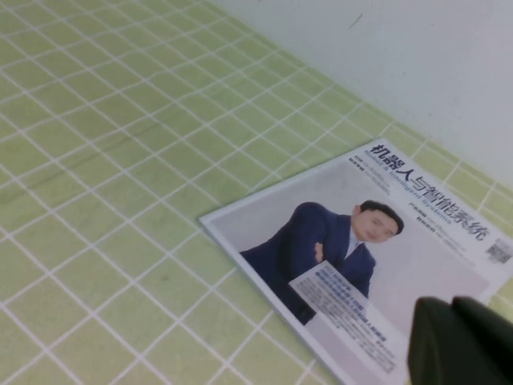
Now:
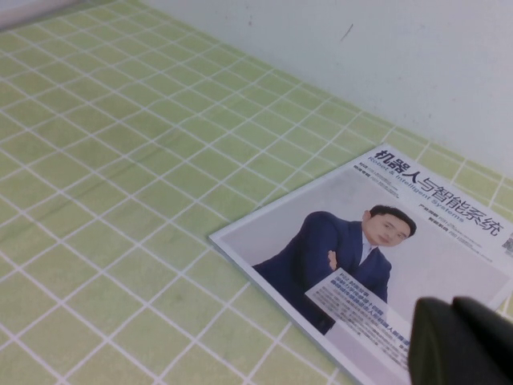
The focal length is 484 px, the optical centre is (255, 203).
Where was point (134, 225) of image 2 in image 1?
[126, 201]
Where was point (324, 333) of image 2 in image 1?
[304, 323]
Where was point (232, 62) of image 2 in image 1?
[238, 38]
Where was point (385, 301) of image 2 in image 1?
[366, 296]
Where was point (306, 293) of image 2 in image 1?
[290, 283]
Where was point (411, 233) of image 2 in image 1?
[398, 232]
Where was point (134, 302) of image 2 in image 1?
[121, 279]
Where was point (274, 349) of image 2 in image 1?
[255, 335]
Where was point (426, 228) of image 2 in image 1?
[413, 227]
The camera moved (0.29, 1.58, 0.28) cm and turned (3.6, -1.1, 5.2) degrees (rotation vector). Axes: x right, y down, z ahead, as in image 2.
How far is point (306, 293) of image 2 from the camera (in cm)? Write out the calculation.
Match in image 1: (290, 283)
Lens distortion: small
Without the rotation = (290, 283) rotated by (-3.6, 1.1, -5.2) degrees = (308, 311)
Parallax in y = 311 − 293 = 18 px
Pixels from centre = 311 − 203 = 108 px
Depth = (focal length × move down − pixels from centre × move ahead) ÷ parallax = (484 × 1.58 − 108 × 0.28) ÷ 18 = (764.72 − 30.24) ÷ 18 = 734.48 ÷ 18 = 40.8 cm
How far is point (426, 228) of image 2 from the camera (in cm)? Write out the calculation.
Match in image 1: (413, 227)
Lens distortion: small
Without the rotation = (413, 227) rotated by (-3.6, 1.1, -5.2) degrees = (427, 243)
Parallax in y = 243 − 228 = 15 px
Pixels from centre = 243 − 203 = 40 px
Depth = (focal length × move down − pixels from centre × move ahead) ÷ parallax = (484 × 1.58 − 40 × 0.28) ÷ 15 = (764.72 − 11.2) ÷ 15 = 753.52 ÷ 15 = 50.2 cm
